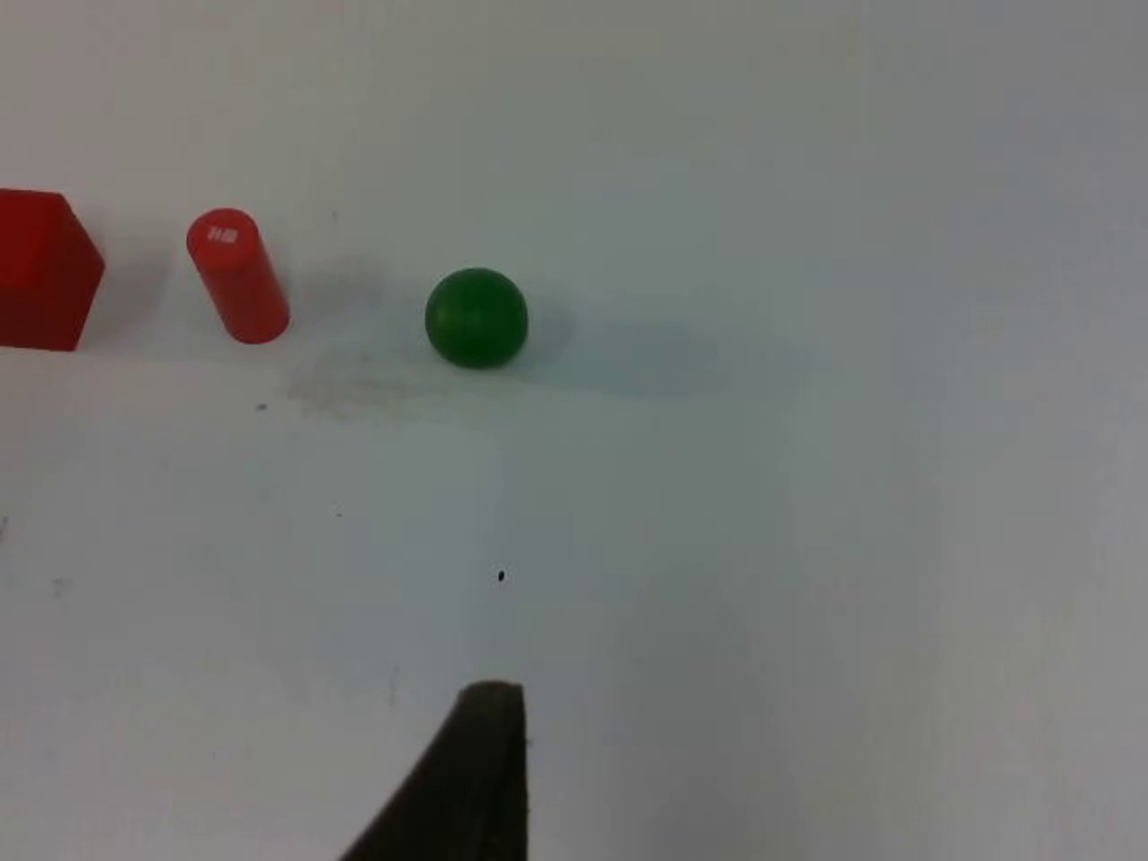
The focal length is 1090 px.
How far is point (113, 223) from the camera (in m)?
0.518
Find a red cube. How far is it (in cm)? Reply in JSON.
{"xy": [49, 259], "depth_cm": 45.5}
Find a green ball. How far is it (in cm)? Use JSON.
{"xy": [476, 309], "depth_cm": 45.5}
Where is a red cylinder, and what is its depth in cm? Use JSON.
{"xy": [225, 246], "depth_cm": 43.8}
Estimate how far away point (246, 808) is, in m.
0.396
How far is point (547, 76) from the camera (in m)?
0.567
